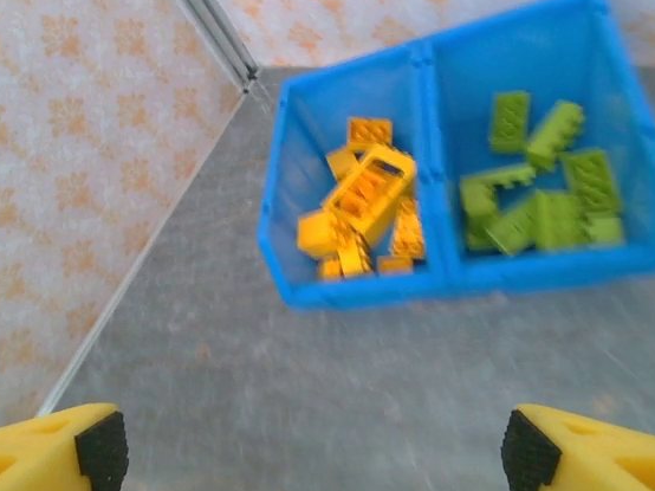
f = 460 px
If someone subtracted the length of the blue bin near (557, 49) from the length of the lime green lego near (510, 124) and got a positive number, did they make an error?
yes

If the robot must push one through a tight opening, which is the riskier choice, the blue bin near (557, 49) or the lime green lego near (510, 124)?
the blue bin

